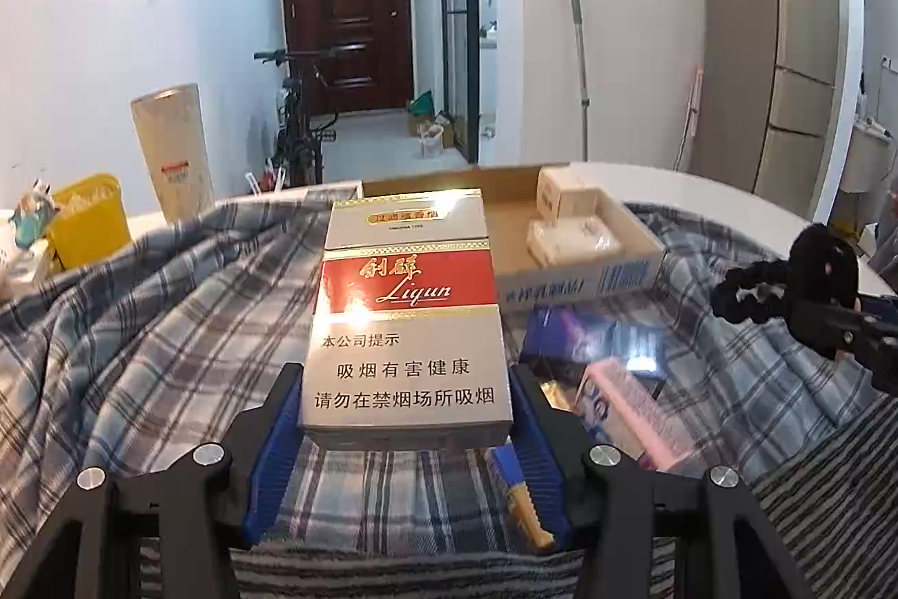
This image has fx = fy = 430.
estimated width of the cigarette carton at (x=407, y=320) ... 5.3 cm
